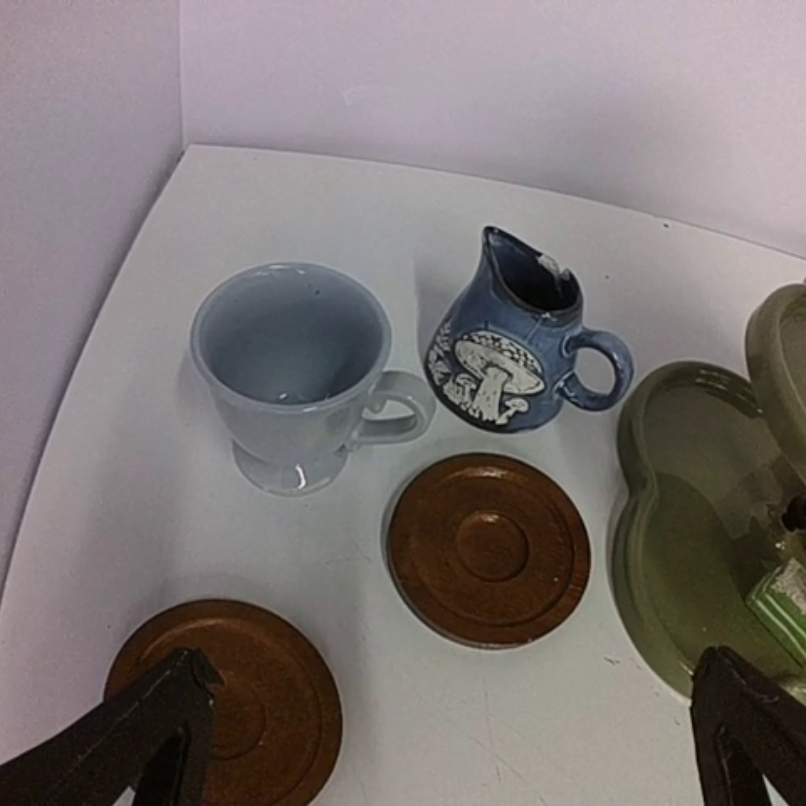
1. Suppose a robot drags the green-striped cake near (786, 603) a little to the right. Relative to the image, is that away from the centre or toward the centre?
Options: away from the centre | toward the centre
away from the centre
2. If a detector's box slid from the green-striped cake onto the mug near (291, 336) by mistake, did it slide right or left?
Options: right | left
left
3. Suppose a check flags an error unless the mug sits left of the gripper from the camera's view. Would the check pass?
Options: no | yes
yes
